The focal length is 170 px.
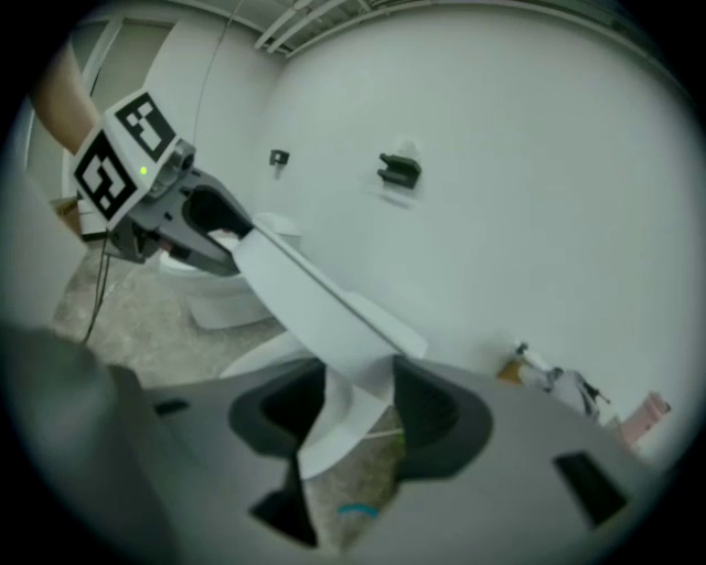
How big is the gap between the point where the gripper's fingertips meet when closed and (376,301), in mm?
757

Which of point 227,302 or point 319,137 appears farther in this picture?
point 319,137

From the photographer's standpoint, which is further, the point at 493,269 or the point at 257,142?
the point at 257,142

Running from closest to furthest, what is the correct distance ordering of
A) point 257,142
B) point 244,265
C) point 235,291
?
1. point 244,265
2. point 235,291
3. point 257,142

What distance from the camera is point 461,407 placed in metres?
0.04

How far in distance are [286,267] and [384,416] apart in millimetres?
958

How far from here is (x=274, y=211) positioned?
54.06 inches

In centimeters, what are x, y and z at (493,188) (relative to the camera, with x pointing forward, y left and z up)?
(46.9, -51.1, 33.3)

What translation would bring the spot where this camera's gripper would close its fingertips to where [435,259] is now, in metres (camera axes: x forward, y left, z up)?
(0.545, -0.333, 0.125)

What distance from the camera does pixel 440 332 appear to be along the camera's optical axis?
0.67 m

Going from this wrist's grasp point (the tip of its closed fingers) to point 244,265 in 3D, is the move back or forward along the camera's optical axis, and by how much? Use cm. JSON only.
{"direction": "forward", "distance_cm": 2.2}

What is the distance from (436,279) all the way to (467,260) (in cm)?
14.7

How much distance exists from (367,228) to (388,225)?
0.386ft

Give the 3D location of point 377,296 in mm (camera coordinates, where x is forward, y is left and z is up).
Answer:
(844, -108, -99)

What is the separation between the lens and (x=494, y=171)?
45.2 cm

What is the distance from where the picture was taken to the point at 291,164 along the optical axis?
1148 millimetres

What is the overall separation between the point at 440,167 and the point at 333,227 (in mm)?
645

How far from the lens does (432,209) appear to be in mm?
624

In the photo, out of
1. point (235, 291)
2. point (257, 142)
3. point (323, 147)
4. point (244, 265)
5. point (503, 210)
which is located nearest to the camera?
point (244, 265)

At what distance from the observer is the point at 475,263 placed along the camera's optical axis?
1.824 ft

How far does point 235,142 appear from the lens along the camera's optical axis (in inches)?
57.63

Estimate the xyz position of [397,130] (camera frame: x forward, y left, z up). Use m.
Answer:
(0.640, -0.198, 0.715)

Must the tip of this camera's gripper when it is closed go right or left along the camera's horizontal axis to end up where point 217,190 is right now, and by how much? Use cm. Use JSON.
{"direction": "left", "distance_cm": 15.5}

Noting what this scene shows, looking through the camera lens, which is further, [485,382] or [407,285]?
[407,285]

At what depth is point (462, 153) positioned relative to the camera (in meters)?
0.51

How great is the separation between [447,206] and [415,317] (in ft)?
1.64

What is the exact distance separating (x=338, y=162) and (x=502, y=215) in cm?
89.2
